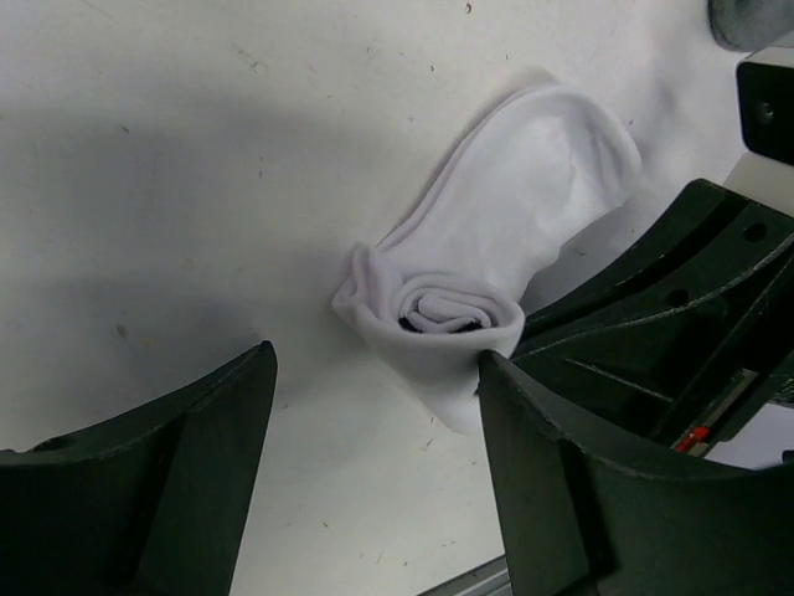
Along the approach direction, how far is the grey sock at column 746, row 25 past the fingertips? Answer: Roughly 19.5cm
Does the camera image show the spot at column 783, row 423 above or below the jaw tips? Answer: Below
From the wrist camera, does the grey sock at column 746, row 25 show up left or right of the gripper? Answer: Right
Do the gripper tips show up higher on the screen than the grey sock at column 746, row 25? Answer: No
